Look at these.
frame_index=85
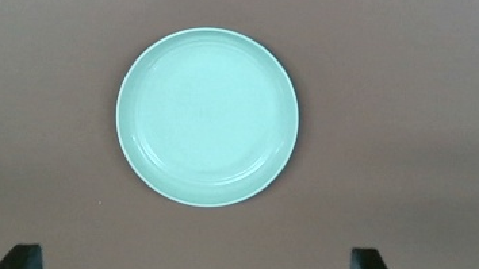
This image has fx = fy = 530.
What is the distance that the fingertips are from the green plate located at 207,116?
427 millimeters
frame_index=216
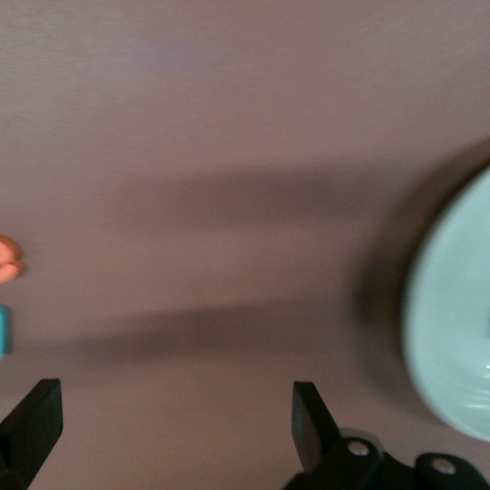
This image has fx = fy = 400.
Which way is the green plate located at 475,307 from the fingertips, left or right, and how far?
174 millimeters to the right
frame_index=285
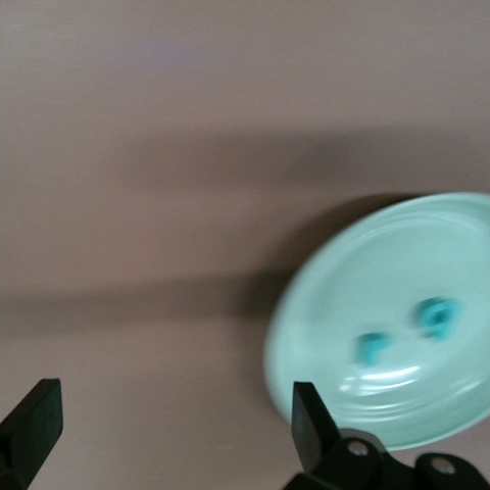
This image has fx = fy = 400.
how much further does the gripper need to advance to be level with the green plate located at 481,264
104 millimeters
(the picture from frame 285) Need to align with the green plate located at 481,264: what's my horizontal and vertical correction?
198 millimeters to the right, 35 millimeters up
